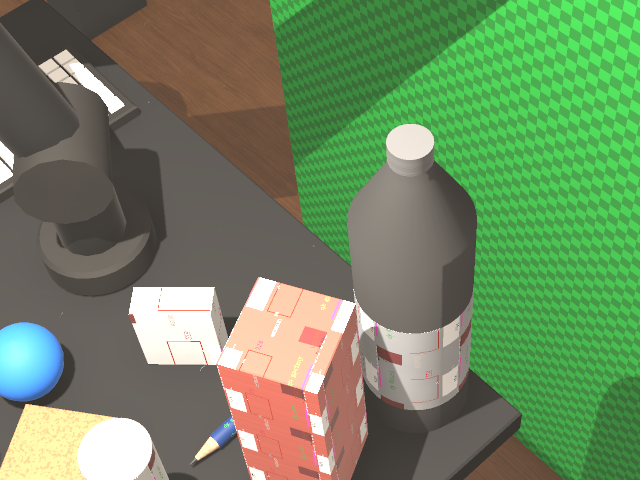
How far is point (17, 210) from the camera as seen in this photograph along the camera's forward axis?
1104mm

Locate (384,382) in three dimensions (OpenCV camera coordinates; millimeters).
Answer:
(50, 110, 876)

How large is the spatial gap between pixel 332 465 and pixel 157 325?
0.659 ft

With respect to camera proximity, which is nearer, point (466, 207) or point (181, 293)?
point (466, 207)

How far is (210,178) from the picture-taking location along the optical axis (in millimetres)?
1109

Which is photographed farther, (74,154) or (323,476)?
(74,154)

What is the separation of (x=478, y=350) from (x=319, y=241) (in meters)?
0.750

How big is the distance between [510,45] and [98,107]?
47.6 centimetres

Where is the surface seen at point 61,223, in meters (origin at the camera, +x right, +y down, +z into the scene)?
(-0.219, -0.014, 0.958)

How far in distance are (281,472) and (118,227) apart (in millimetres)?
287

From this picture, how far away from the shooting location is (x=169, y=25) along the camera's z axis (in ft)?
8.127

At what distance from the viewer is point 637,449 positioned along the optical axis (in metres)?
1.527

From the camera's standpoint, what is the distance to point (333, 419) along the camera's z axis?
2.614ft

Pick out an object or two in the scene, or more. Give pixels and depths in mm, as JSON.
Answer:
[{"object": "box", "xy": [178, 324], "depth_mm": 931}]

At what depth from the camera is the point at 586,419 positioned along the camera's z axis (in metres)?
1.593

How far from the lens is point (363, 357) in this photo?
2.897 ft

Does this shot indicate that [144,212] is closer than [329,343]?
No

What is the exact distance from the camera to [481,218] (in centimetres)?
148.5
